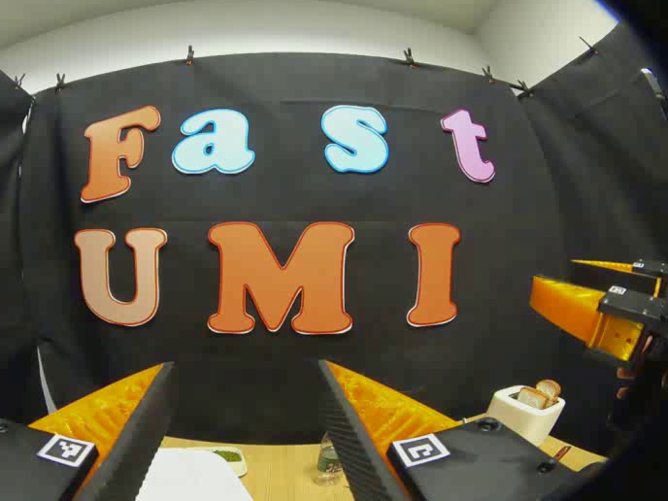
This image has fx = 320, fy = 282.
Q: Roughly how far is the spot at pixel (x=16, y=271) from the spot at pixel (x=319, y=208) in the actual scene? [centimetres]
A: Around 100.8 centimetres, point to point.
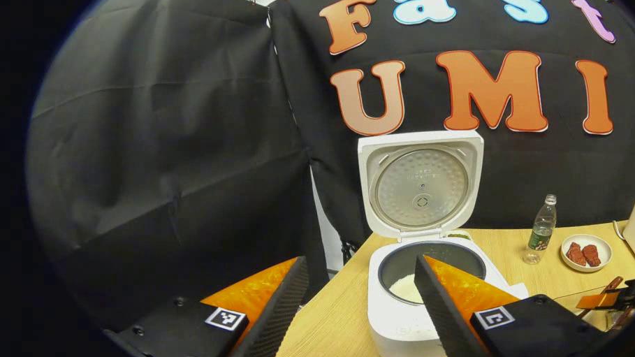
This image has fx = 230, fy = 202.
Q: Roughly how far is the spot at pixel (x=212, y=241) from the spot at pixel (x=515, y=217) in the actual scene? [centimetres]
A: Around 105.1 centimetres, point to point.
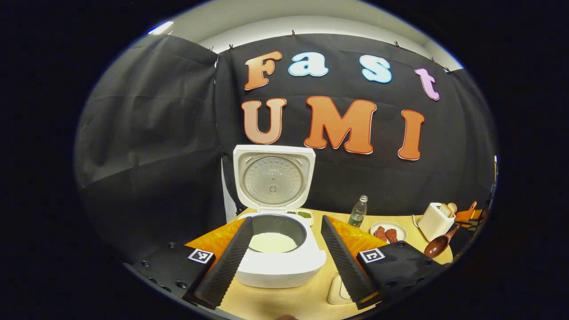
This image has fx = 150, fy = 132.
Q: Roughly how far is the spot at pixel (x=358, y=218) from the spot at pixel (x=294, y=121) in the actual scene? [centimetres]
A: Around 64.1 centimetres, point to point.
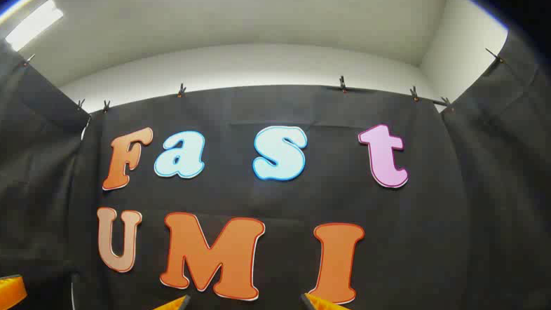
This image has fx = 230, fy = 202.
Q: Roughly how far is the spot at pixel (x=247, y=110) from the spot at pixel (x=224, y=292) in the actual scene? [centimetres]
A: Around 78.1 centimetres, point to point.
